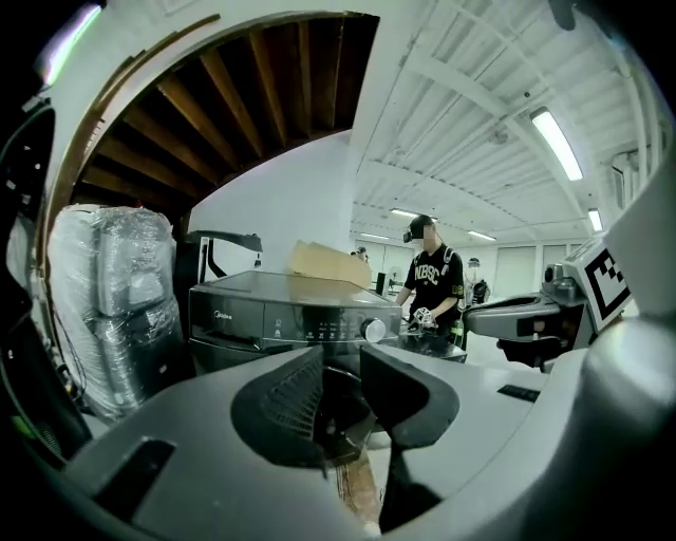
Input: The surface at (378, 262) and the washing machine at (276, 312): distance (feet)? Tell me briefly. If something is missing from the image, reply 'null'.
Output: Just about 18.1 feet.
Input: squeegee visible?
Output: Nope
Input: Tell me: the white wall at (284, 201) or the surface at (192, 274), which is nearer the camera? Answer in a sentence. If something is missing from the image, reply 'null'.
Output: The surface at (192, 274) is nearer.
